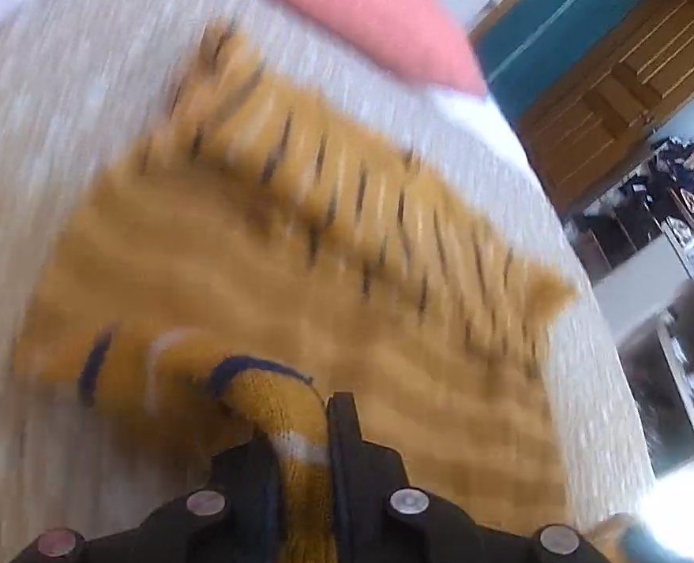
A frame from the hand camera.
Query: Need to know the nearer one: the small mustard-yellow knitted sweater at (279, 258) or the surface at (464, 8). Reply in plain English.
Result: Measured from the camera, the closer of the small mustard-yellow knitted sweater at (279, 258) and the surface at (464, 8) is the small mustard-yellow knitted sweater at (279, 258).
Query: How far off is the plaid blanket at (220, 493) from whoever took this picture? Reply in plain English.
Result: I can't spot any plaid blanket.
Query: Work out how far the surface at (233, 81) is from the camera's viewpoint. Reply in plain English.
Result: In this image, the depth of the surface at (233, 81) is roughly 27.4 centimetres.
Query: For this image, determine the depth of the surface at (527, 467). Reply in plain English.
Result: The camera is separated from the surface at (527, 467) by 30.3 centimetres.
